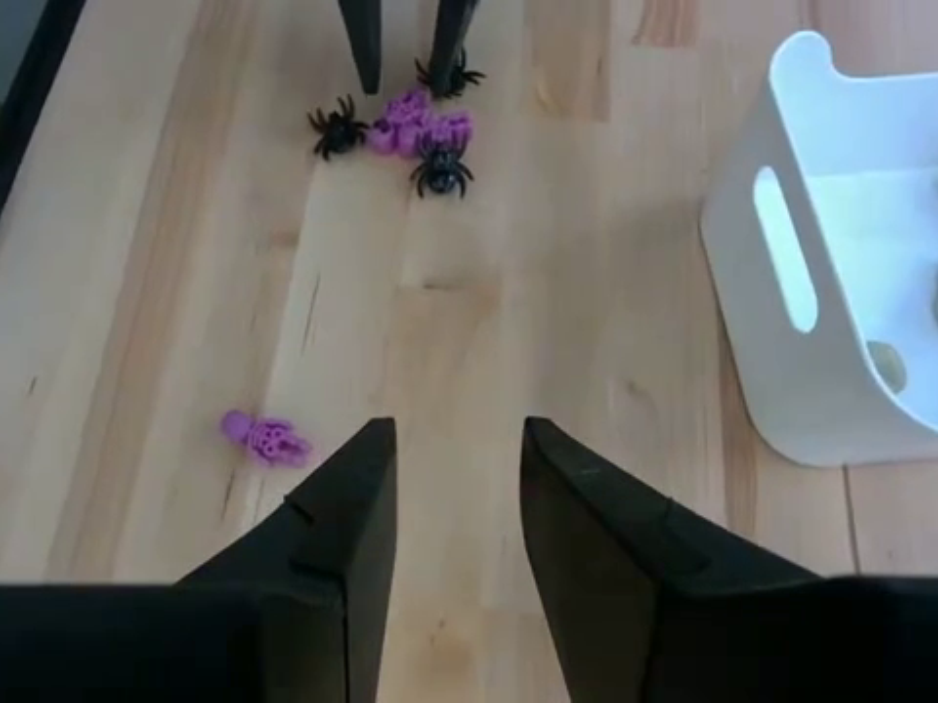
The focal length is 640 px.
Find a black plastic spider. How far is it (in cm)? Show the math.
Position in the image: (442, 168)
Endpoints: (441, 142), (443, 193)
Span in pixels = √((443 − 441)² + (193 − 142)²) = 51 px
Real span ≈ 2.4 cm
Depth = focal length × real span / span in pixels = 640 × 2.4 / 51 = 30.1 cm
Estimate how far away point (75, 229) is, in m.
0.283
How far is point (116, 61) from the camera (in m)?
0.316
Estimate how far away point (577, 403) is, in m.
0.247
